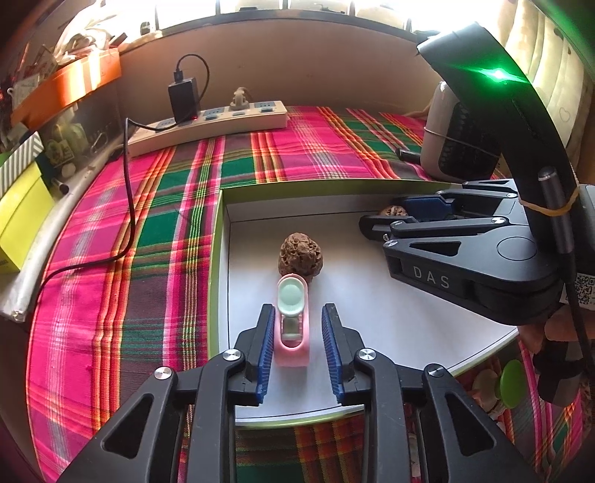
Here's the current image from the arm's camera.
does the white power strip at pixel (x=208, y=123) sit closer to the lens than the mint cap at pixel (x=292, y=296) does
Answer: no
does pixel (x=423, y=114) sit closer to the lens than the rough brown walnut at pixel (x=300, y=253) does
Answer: no
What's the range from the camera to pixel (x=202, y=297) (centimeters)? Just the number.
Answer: 14.0
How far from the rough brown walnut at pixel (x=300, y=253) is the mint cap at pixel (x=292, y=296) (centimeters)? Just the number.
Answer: 2.5
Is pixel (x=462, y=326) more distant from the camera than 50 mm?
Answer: yes
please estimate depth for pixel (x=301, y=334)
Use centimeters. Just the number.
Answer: 10.7
